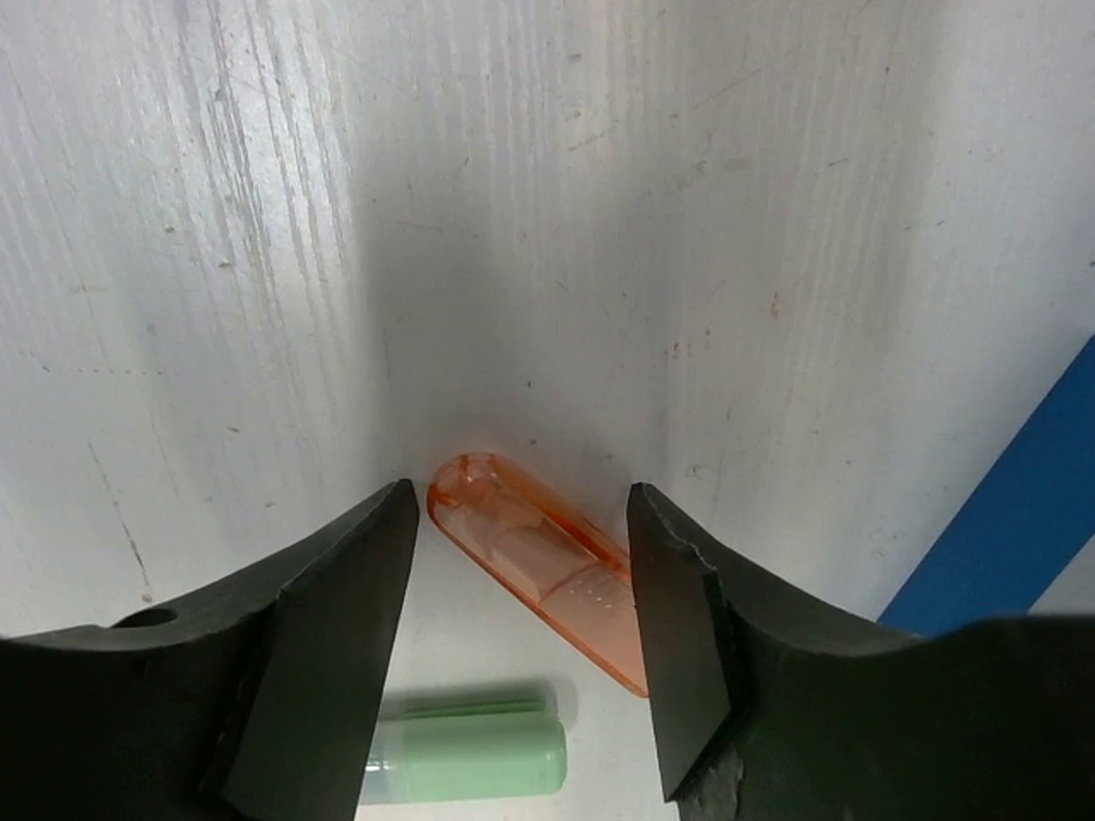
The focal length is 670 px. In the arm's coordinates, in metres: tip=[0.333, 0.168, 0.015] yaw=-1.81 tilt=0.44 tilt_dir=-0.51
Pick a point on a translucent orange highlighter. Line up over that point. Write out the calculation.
Translucent orange highlighter: at (526, 537)
Where the gripper would land: (519, 495)
Offset right in the picture ≈ 0.001 m
Offset up in the picture ≈ -0.008 m
Picture right, in the arm's axes = (cos(yaw), sin(yaw)) = (cos(-1.81), sin(-1.81)) = (-0.237, -0.972)
Picture up, in the arm's axes = (-sin(yaw), cos(yaw)) = (0.972, -0.237)
Move = offset right * picture right + offset up * picture up = 0.001 * (-0.237, -0.972) + (-0.008) * (0.972, -0.237) = (-0.008, 0.001) m
Goal = tip + move = (0.333, 0.168) + (-0.008, 0.001) = (0.325, 0.169) m
Length of the move = sqrt((-0.008)^2 + 0.001^2) = 0.008 m
Lined up before moving (within 0.02 m)? 0.008 < 0.02, so yes
